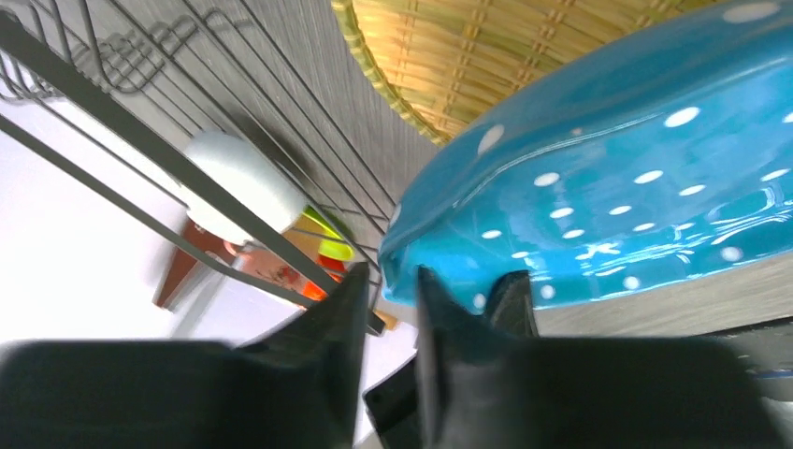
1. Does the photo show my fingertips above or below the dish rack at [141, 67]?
Below
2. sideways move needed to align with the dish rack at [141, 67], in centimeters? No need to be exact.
Left by 23 centimeters
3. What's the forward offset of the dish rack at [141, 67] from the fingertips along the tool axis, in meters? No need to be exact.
0.25 meters
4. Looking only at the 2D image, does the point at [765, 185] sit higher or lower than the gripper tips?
Higher
